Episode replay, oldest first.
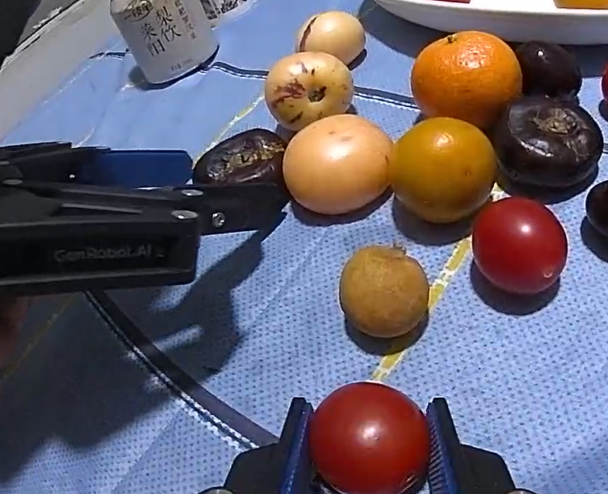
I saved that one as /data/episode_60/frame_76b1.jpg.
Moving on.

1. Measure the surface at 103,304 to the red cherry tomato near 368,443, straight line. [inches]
5.9
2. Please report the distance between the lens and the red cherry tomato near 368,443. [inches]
4.0
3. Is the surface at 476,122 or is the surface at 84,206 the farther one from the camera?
surface at 476,122
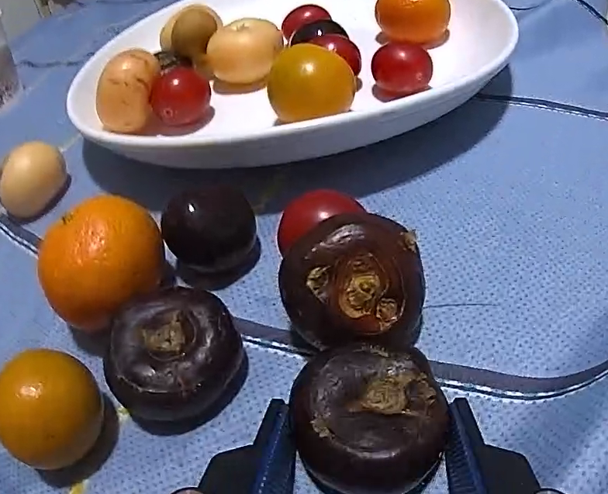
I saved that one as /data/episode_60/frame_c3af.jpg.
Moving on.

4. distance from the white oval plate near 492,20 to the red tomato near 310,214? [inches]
7.2
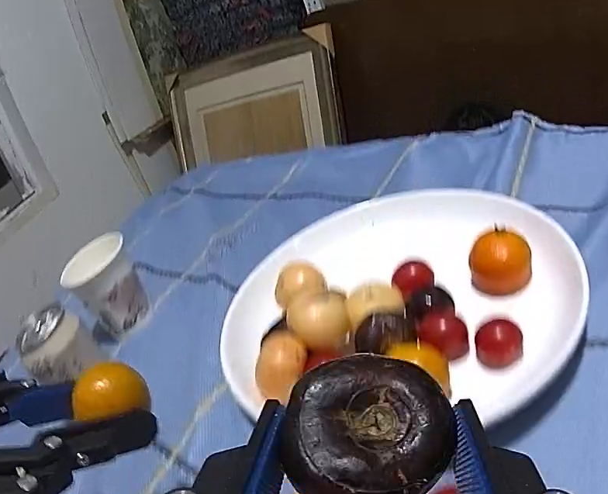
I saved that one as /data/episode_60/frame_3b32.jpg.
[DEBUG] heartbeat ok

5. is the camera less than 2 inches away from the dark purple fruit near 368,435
no
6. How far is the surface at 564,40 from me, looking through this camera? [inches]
38.5
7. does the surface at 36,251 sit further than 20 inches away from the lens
yes
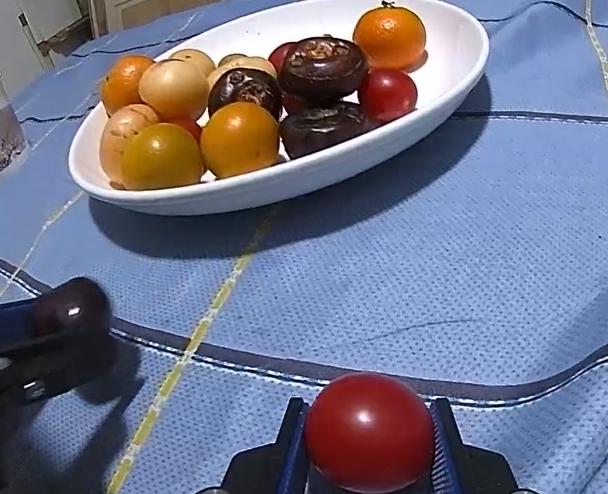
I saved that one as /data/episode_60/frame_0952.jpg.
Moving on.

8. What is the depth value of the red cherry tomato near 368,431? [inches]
3.8
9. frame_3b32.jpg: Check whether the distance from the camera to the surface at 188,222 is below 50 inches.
yes
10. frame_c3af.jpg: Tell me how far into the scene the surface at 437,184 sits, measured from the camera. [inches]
7.4
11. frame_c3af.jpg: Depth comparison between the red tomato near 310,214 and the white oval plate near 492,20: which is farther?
white oval plate
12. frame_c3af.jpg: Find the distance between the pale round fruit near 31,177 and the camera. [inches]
8.2
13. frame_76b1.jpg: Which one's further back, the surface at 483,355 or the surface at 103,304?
surface at 103,304
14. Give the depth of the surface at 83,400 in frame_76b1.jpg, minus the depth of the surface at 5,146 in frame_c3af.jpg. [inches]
-4.9
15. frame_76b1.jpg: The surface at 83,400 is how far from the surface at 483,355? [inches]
6.0
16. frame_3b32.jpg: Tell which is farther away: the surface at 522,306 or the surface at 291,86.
surface at 291,86
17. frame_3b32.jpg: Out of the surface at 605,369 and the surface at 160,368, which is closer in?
surface at 605,369
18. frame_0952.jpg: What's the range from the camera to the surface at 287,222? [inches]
8.4
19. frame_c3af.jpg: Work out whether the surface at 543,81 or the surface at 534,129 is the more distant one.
surface at 543,81
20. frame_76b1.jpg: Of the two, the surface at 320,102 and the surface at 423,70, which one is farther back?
surface at 320,102
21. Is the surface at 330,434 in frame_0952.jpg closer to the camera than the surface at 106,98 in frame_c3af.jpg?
yes
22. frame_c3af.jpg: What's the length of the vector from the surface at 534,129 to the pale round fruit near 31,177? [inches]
9.7
